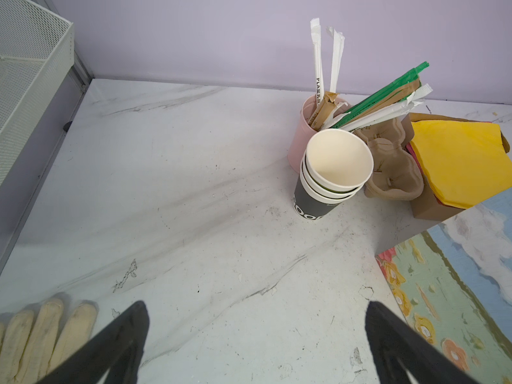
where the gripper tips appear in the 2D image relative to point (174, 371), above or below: Above.
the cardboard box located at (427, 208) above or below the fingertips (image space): Above.
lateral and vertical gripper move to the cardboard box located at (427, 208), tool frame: 31 cm right, then 12 cm down.
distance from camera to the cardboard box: 39 cm.
